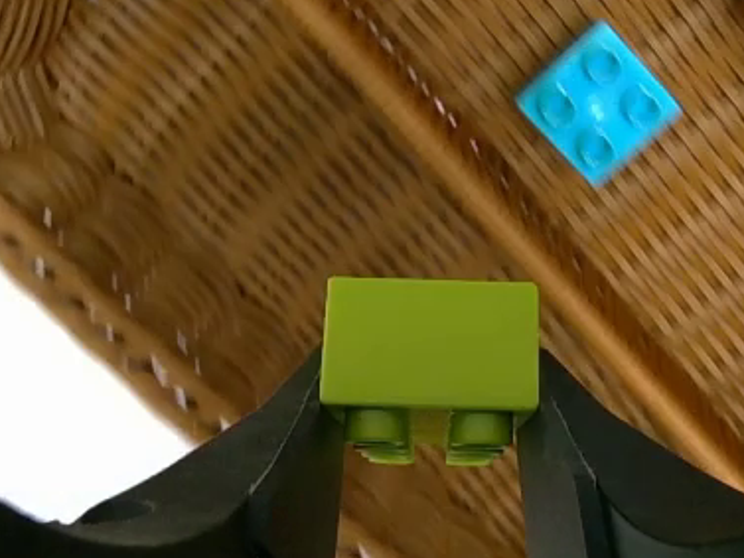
How far must you still advance to be level with the cyan brick? (in centimeters) Reply in plain English.

I'd say 8.3 centimeters.

Give the horizontal offset in the image from the fingertips to the cyan brick. (in centimeters) Reply in plain English.

4.5 centimeters right, more or less.

How far must the end effector move forward until its tips are level with the wicker tray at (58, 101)? (in centimeters) Reply in plain English.

It's 10.6 centimeters.

left or right for the wicker tray
Reply in plain English.

Left, no doubt.

